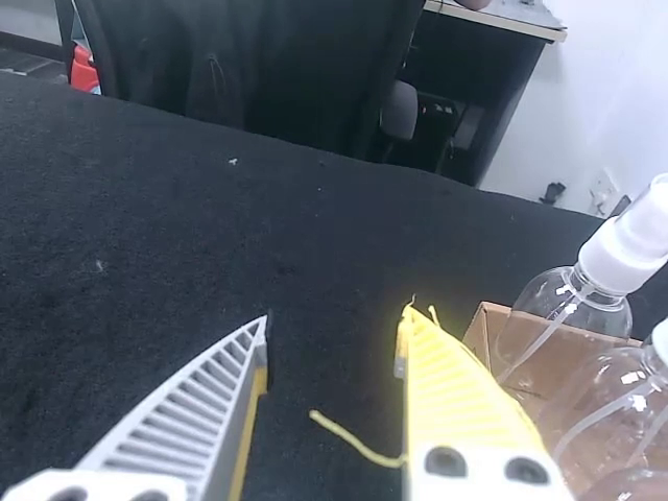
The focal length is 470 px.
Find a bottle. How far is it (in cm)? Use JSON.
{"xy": [580, 296], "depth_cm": 17.2}
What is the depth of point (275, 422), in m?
0.280
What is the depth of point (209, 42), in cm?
62.7
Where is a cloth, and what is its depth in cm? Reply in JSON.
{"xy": [157, 229], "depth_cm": 39.5}
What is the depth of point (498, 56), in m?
1.563
